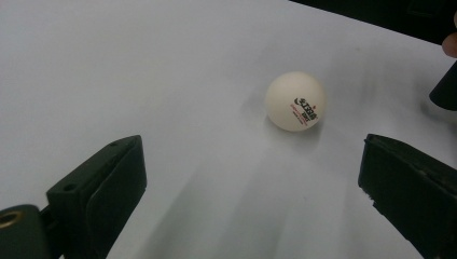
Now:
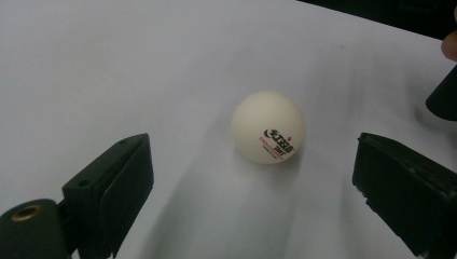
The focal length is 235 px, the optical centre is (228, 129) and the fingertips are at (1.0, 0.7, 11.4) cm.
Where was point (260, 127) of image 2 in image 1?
[291, 97]
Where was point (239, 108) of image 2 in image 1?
[273, 85]
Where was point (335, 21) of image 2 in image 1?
[352, 27]
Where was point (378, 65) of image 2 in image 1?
[389, 65]
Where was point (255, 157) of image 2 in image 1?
[285, 123]
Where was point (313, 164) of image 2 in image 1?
[330, 137]
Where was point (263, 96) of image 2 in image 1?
[293, 75]
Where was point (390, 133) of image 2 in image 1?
[398, 120]
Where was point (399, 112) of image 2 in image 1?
[406, 105]
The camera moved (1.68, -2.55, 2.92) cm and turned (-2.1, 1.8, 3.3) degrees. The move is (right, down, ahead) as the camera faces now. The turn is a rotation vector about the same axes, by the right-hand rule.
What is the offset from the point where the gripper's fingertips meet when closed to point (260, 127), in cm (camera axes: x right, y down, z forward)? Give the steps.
Match in image 1: (291, 97)
Lens distortion: small
Corrected for the turn = (291, 97) rotated by (2.1, -1.8, -3.3) degrees = (281, 85)
Parallax in y = 85 - 127 = -42 px
Pixels from centre = 85 - 129 = -44 px
Depth = (focal length · move down - pixels from centre · move ahead) / parallax = (235 · (-2.55) - (-44) · 2.92) / (-42) = (-599.25 - (-128.48)) / (-42) = -470.77 / (-42) = 11.2 cm
Right of the camera = (x - centre x) · depth / focal length = (260 - 228) · 11.2 / 235 = 1.5 cm
Down from the camera = (y - centre y) · depth / focal length = (127 - 129) · 11.2 / 235 = -0.1 cm
From the fingertips = (right, down, depth) - fingertips = (1.5, -0.1, 11.2) - (1.0, 0.7, 11.4) = (0.5, -0.8, -0.2) cm
Between the fingers? yes
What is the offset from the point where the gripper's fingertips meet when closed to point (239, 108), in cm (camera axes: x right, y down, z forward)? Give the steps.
Match in image 1: (273, 85)
Lens distortion: small
Corrected for the turn = (273, 85) rotated by (2.1, -1.8, -3.3) degrees = (263, 74)
Parallax in y = 74 - 108 = -34 px
Pixels from centre = 74 - 129 = -55 px
Depth = (focal length · move down - pixels from centre · move ahead) / parallax = (235 · (-2.55) - (-55) · 2.92) / (-34) = (-599.25 - (-160.6)) / (-34) = -438.65 / (-34) = 12.9 cm
Right of the camera = (x - centre x) · depth / focal length = (239 - 228) · 12.9 / 235 = 0.6 cm
Down from the camera = (y - centre y) · depth / focal length = (108 - 129) · 12.9 / 235 = -1.2 cm
From the fingertips = (right, down, depth) - fingertips = (0.6, -1.2, 12.9) - (1.0, 0.7, 11.4) = (-0.4, -1.9, 1.5) cm
Between the fingers? no
